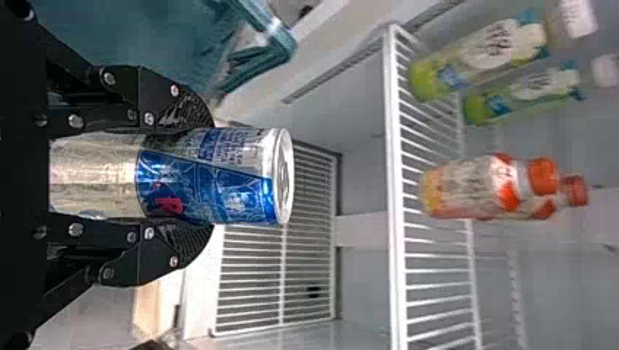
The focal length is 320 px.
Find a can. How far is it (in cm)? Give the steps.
Location: (209, 175)
Edges: (172, 136), (172, 215)
Apparent size = 215 - 136 = 79 px
Actual size ~ 4.0 cm
Depth = focal length * actual size / apparent size = 320 * 4.0 / 79 = 16.2 cm
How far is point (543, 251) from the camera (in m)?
0.511
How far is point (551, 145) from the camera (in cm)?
53.6
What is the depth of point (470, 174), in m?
0.330
